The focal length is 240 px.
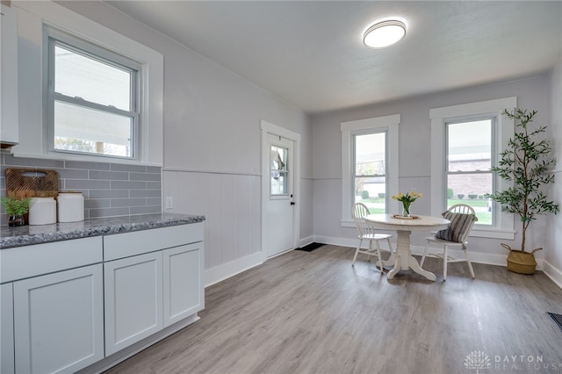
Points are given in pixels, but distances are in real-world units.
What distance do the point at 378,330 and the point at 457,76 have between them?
344 cm

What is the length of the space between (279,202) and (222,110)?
1841 mm

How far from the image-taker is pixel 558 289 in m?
2.76

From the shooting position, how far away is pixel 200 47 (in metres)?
2.69

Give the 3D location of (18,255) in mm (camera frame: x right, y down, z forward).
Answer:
(-1265, 333, 1181)

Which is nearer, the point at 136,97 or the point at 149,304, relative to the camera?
the point at 149,304

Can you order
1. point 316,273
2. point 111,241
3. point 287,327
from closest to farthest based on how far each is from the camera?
point 111,241, point 287,327, point 316,273

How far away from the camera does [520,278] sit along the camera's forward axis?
10.1 feet

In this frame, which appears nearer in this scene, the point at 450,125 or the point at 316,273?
the point at 316,273

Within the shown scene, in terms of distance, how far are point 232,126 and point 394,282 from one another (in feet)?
9.32

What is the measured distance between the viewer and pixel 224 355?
66.6 inches

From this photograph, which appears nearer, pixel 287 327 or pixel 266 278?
pixel 287 327

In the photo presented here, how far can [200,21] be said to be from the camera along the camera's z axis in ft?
7.41

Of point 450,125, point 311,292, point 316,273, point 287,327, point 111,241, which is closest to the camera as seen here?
point 111,241

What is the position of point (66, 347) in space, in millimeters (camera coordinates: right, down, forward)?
(-1169, 872, 1331)

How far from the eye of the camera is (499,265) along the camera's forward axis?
3.60 m

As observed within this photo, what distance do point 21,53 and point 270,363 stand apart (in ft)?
8.56

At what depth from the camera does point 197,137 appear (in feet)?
9.14

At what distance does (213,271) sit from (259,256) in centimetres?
90

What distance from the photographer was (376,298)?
8.39 feet

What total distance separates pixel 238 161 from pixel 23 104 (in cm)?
207

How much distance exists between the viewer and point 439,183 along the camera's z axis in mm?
4000

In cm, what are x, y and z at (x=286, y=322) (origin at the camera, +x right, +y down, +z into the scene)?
(5, 116, 210)
